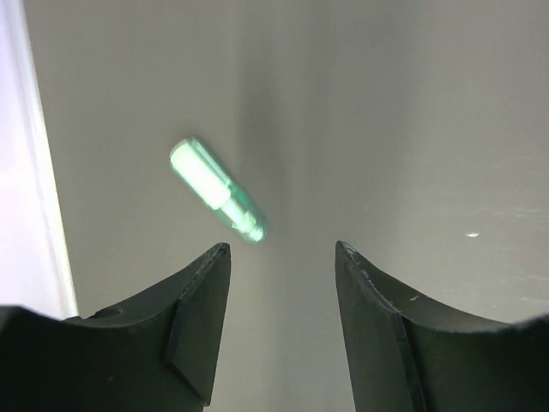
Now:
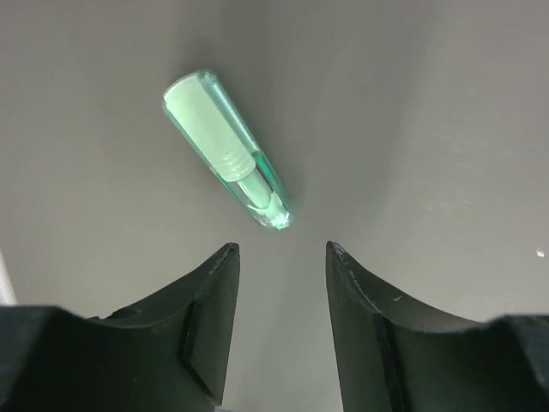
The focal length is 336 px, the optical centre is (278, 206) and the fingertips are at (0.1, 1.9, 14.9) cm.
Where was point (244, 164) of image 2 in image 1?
[224, 194]
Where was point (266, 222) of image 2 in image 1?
[247, 237]
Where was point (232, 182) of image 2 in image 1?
[218, 209]
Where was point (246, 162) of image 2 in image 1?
[225, 193]
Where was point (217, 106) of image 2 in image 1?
[202, 159]
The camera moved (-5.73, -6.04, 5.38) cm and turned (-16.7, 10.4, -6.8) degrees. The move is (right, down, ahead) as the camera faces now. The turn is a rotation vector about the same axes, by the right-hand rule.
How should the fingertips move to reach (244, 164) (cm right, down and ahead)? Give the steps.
Same point in image 1: (224, 194)
Lens distortion: small
Corrected for the turn = (224, 194) rotated by (16.7, -10.4, 6.8) degrees = (161, 78)
Parallax in y = 78 - 164 = -86 px
Pixels from centre = 78 - 206 = -128 px
Depth = (focal length · move down - pixels from centre · move ahead) / parallax = (336 · (-6.04) - (-128) · 5.38) / (-86) = (-2029.44 - (-688.64)) / (-86) = -1340.8 / (-86) = 15.6 cm
Right of the camera = (x - centre x) · depth / focal length = (244 - 278) · 15.6 / 336 = -1.6 cm
Down from the camera = (y - centre y) · depth / focal length = (164 - 206) · 15.6 / 336 = -1.9 cm
From the fingertips = (right, down, depth) - fingertips = (-1.6, -1.9, 15.6) - (0.1, 1.9, 14.9) = (-1.7, -3.8, 0.7) cm
Between the fingers? no
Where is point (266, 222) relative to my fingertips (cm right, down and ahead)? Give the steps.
Same point in image 1: (247, 237)
Lens distortion: small
Corrected for the turn = (247, 237) rotated by (16.7, -10.4, 6.8) degrees = (185, 129)
Parallax in y = 129 - 222 = -93 px
Pixels from centre = 129 - 206 = -77 px
Depth = (focal length · move down - pixels from centre · move ahead) / parallax = (336 · (-6.04) - (-77) · 5.38) / (-93) = (-2029.44 - (-414.26)) / (-93) = -1615.18 / (-93) = 17.4 cm
Right of the camera = (x - centre x) · depth / focal length = (266 - 278) · 17.4 / 336 = -0.6 cm
Down from the camera = (y - centre y) · depth / focal length = (222 - 206) · 17.4 / 336 = 0.8 cm
From the fingertips = (right, down, depth) - fingertips = (-0.6, 0.8, 17.4) - (0.1, 1.9, 14.9) = (-0.7, -1.1, 2.5) cm
Between the fingers? no
